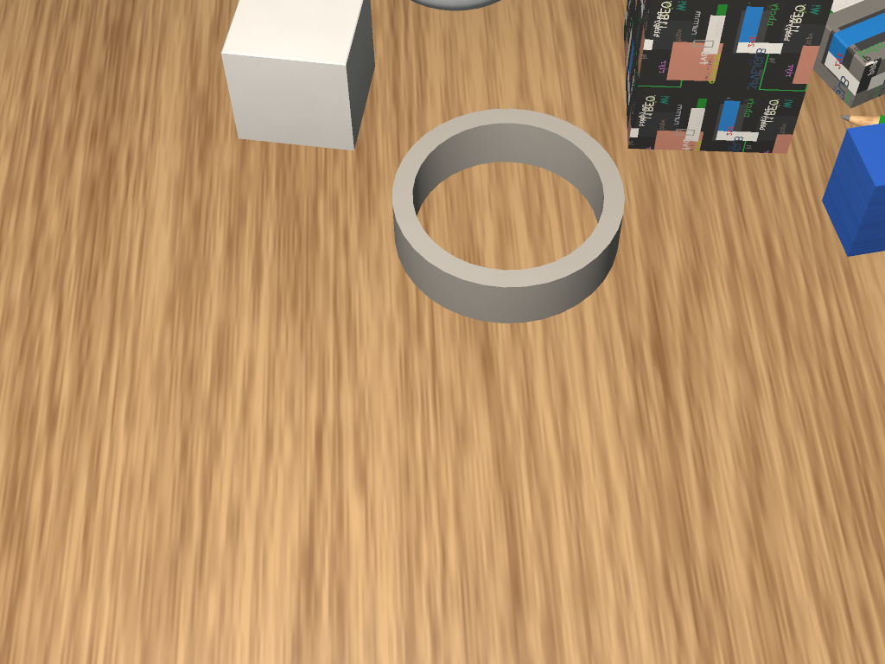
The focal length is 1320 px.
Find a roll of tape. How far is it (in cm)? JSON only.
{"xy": [512, 145], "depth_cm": 55.5}
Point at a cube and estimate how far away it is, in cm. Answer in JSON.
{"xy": [300, 70], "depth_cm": 53.2}
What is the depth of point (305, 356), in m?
0.509
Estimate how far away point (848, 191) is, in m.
0.522
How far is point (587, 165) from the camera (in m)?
0.537
